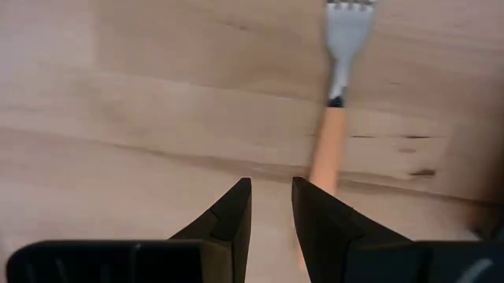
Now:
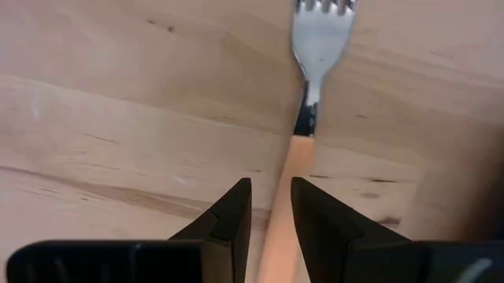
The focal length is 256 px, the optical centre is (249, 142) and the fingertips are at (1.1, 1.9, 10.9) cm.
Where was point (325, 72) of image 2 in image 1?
[350, 57]
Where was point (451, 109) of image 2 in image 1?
[473, 71]
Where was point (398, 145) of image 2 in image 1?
[428, 105]
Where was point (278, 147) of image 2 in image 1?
[316, 113]
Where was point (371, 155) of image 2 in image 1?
[404, 115]
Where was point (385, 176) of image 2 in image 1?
[419, 133]
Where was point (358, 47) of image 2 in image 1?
[386, 26]
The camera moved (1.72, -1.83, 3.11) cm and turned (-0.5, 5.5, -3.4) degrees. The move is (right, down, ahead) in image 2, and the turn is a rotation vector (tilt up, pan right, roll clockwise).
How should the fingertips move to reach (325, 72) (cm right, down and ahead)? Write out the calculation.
Same point in image 1: (350, 57)
Lens distortion: small
With the camera's turn undone = (350, 57) rotated by (0.5, -5.5, 3.4) degrees = (328, 63)
Disparity in y = 63 - 72 = -9 px, too small to triangulate
Depth by eye ~ 11.1 cm
Right of the camera = (x - centre x) * depth / focal length = (325 - 249) * 11.1 / 256 = 3.3 cm
Down from the camera = (y - centre y) * depth / focal length = (72 - 142) * 11.1 / 256 = -3.0 cm
From the fingertips = (right, down, depth) - fingertips = (3.3, -3.0, 11.1) - (1.1, 1.9, 10.9) = (2.2, -4.9, 0.2) cm
Between the fingers? no
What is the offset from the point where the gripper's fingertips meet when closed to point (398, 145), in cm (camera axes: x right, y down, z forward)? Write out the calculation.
Same point in image 1: (428, 105)
Lens distortion: small
With the camera's turn undone = (428, 105) rotated by (0.5, -5.5, 3.4) degrees = (396, 114)
Disparity in y = 114 - 145 = -31 px
Pixels from centre = 114 - 142 = -28 px
Depth = (focal length * move down - pixels from centre * move ahead) / disparity = (256 * (-1.83) - (-28) * 3.11) / (-31) = (-468.48 - (-87.08)) / (-31) = -381.4 / (-31) = 12.3 cm
Right of the camera = (x - centre x) * depth / focal length = (398 - 249) * 12.3 / 256 = 7.2 cm
Down from the camera = (y - centre y) * depth / focal length = (145 - 142) * 12.3 / 256 = 0.1 cm
From the fingertips = (right, down, depth) - fingertips = (7.2, 0.1, 12.3) - (1.1, 1.9, 10.9) = (6.1, -1.8, 1.4) cm
Between the fingers? no
